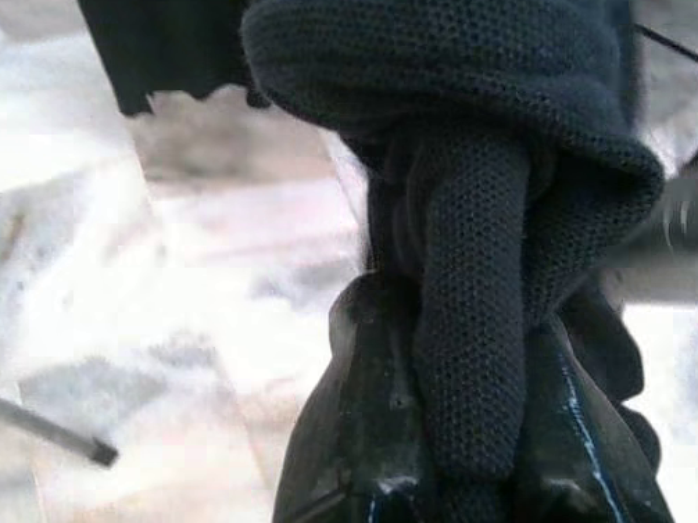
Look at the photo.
Prompt: Depth reading at pixel [28, 174]? No need to be exact.
Response: 39in.

Prompt: What's the distance from my viewpoint to pixel [210, 301]? No need to be exact.
Response: 36in.

Prompt: Is pixel [593, 89] or is pixel [107, 433] the farther one from the camera?
Response: Pixel [107, 433].

Prompt: Guess how far pixel [168, 58] is from the lens. No need to be exact.
Response: 34in.

Prompt: How far back is pixel [75, 312] relative to pixel [455, 264], as seen by the camera? No need to be exact.
Response: 33in.

Prompt: Measure how far pixel [593, 89] and pixel [210, 301] are from each other. No need to be exact.
Response: 35in.

